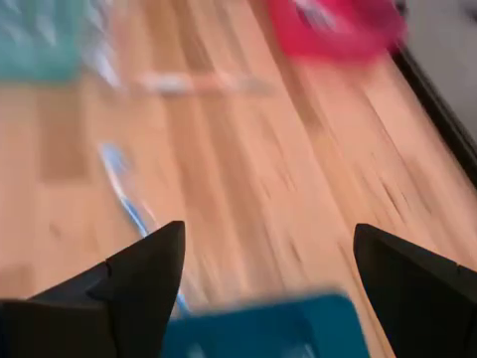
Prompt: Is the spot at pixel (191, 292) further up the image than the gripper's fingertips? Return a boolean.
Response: False

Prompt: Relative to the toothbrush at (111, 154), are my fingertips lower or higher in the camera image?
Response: Lower

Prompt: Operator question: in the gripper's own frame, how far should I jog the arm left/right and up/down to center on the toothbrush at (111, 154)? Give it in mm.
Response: Left 147 millimetres and down 39 millimetres

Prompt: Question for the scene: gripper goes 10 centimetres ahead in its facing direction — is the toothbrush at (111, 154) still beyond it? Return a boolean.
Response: True

